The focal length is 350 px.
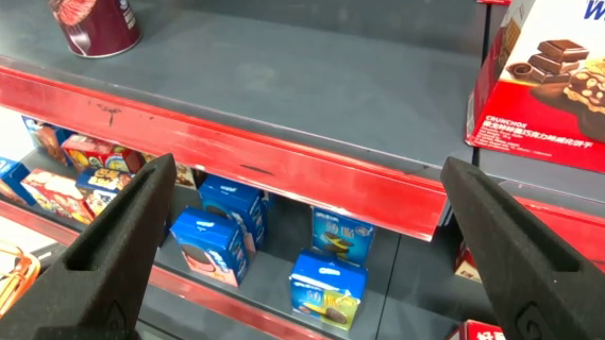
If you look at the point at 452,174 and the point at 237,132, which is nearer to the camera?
the point at 452,174

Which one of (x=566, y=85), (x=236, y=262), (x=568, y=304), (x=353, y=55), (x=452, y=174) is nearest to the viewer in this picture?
(x=568, y=304)

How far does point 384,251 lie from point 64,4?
0.560m

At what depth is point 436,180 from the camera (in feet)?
0.721

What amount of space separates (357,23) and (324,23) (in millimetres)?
32

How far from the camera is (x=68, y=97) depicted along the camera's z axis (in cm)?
29.1

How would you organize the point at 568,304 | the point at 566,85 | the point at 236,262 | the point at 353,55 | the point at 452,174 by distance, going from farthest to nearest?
the point at 236,262, the point at 353,55, the point at 566,85, the point at 452,174, the point at 568,304

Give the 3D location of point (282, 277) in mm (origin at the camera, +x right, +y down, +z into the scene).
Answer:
(-35, 188, 599)

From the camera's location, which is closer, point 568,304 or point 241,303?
point 568,304

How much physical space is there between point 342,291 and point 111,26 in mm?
393

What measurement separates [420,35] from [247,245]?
433 mm

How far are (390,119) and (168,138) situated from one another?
171mm

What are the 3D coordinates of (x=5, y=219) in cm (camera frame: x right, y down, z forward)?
(-67.5, 11.3, 75.2)

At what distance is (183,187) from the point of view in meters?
0.720

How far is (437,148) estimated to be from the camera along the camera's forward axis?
23.1 cm

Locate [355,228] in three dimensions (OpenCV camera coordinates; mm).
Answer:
(80, 89, 525)

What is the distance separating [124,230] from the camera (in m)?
0.082

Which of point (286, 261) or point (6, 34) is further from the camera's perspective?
point (286, 261)

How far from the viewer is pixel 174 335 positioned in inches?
23.93

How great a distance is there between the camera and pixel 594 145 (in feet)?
0.649

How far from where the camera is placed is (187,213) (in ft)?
1.815

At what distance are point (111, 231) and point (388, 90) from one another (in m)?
0.234

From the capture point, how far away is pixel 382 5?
1.227 feet
